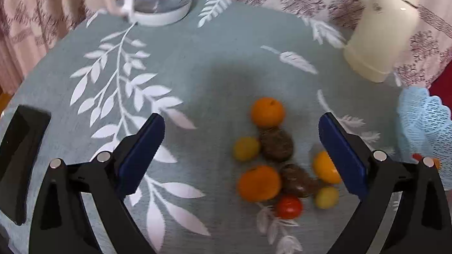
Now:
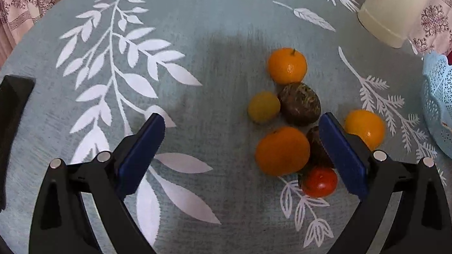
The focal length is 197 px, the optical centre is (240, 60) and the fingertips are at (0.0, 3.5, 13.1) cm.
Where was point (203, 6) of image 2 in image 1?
[198, 51]
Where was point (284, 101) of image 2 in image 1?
[263, 143]
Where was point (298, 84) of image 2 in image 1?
[275, 129]
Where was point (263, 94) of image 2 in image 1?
[247, 137]
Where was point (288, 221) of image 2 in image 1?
[262, 236]
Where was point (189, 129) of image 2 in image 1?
[186, 164]
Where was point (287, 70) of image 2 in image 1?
[267, 118]
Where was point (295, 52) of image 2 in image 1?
[275, 102]
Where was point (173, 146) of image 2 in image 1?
[174, 177]
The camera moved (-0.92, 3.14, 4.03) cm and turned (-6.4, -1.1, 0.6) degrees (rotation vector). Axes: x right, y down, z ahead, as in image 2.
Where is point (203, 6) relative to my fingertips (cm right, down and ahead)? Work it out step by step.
Match in image 1: (198, 51)
Lens distortion: too large to triangulate
Depth: about 27.8 cm
Right of the camera: about -5.4 cm
Down from the camera: about -8.0 cm
Offset = (right, down, depth) - fingertips = (-5.4, -8.0, 27.8) - (0.0, 3.5, 13.1) = (-5.4, -11.5, 14.7) cm
If I closed now, would that point be between the fingertips? no
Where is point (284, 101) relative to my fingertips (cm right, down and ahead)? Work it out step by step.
Match in image 1: (263, 143)
Lens distortion: small
Without the rotation = (263, 143) rotated by (6.4, 1.1, -0.6) degrees = (267, 118)
Shift in x = 267 - 284 = -17 px
Pixels from centre = 267 - 240 = 27 px
Depth = (focal length * move right - pixels from centre * move ahead) / shift = (197 * (-0.92) - 27 * 4.03) / (-17) = (-181.24 - 108.81) / (-17) = -290.05 / (-17) = 17.1 cm
Right of the camera: about 4.0 cm
Down from the camera: about 3.6 cm
Offset = (right, down, depth) - fingertips = (4.0, 3.6, 17.1) - (0.0, 3.5, 13.1) = (4.0, 0.1, 4.0) cm
If I closed now, would that point be between the fingertips? no
